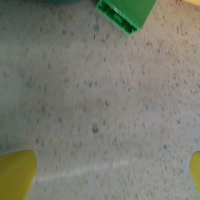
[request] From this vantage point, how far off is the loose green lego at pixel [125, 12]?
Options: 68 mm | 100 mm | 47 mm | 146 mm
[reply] 100 mm
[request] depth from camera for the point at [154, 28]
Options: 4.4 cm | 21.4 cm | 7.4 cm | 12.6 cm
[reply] 12.6 cm
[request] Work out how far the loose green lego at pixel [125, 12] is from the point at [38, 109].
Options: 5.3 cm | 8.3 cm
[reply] 8.3 cm
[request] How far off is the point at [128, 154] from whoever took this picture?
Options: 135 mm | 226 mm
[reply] 135 mm
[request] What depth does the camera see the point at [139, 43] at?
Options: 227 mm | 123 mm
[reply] 123 mm
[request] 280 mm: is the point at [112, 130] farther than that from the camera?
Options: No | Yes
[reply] No
